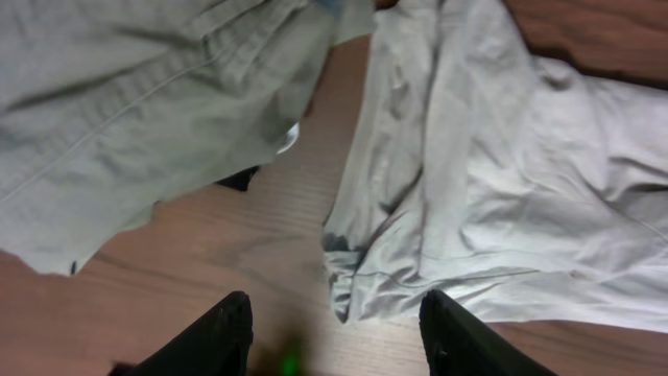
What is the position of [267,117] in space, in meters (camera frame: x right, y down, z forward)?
(-0.045, -0.047, 0.224)

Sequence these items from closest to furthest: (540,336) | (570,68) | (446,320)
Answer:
(446,320) < (570,68) < (540,336)

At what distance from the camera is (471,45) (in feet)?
0.834

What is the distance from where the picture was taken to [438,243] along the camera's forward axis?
0.307m

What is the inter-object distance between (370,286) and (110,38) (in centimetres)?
27.8

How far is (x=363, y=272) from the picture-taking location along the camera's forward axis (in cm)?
32.6

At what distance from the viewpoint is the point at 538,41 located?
24.8 cm

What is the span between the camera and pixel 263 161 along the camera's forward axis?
9.42 inches

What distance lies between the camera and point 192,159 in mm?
183

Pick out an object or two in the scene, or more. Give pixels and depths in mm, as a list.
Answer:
- khaki garment (137, 95): 160 mm
- cream garment (501, 178): 283 mm

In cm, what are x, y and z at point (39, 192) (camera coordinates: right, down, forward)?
(-15.3, 0.2, 17.2)

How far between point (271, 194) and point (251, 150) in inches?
3.47

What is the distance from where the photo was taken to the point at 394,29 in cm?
25.7

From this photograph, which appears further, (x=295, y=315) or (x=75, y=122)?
(x=295, y=315)

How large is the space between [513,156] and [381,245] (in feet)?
0.445

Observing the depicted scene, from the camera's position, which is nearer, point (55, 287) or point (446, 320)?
point (446, 320)

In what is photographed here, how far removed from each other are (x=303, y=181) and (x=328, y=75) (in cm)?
9.3

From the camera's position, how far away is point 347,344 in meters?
0.357
